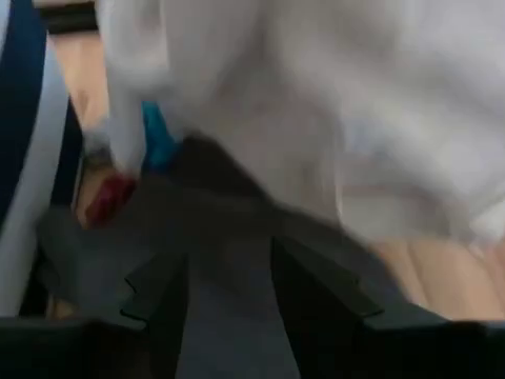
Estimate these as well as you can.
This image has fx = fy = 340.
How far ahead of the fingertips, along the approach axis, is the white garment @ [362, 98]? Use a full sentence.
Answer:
The forward offset of the white garment @ [362, 98] from the gripper's fingertips along the gripper's pointing direction is 49 millimetres.
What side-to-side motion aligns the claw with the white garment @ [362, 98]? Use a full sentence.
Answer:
The left-right offset of the white garment @ [362, 98] with respect to the end effector is 56 millimetres right.
